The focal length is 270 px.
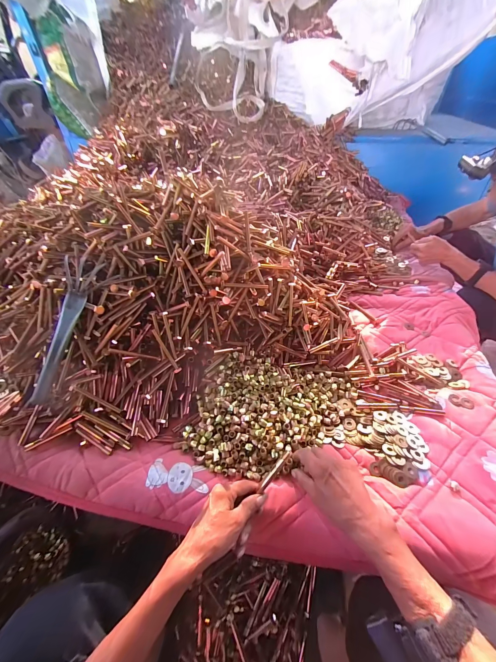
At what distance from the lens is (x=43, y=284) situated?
544 millimetres

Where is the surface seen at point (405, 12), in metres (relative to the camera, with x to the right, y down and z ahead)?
(0.648, -1.307, 1.097)

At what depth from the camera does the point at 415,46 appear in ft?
3.775

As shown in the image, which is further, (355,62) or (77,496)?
(355,62)

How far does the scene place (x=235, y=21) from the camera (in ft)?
4.899

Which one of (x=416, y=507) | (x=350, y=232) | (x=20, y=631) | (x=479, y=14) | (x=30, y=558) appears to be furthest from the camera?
(x=479, y=14)

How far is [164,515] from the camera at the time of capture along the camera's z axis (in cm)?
44.3

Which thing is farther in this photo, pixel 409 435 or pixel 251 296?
pixel 251 296

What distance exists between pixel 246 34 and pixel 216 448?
2.103 meters

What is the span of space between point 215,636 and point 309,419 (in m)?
0.543

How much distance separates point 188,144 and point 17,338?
1189 millimetres

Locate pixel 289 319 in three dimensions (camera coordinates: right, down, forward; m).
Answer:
(0.101, -0.028, 0.652)

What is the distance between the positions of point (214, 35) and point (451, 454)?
2270 mm

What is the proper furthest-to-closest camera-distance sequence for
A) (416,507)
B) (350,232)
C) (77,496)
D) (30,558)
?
(350,232)
(30,558)
(77,496)
(416,507)

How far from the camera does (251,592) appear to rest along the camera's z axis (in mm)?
615

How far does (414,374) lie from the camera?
60.8 cm

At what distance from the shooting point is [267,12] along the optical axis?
146.8cm

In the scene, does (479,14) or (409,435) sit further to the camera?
(479,14)

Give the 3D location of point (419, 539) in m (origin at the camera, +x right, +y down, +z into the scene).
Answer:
(0.252, 0.306, 0.392)

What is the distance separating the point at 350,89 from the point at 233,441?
65.73 inches

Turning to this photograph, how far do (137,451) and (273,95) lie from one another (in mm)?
2035

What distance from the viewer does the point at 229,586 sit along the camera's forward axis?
621mm

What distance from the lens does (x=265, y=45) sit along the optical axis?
1.422 metres
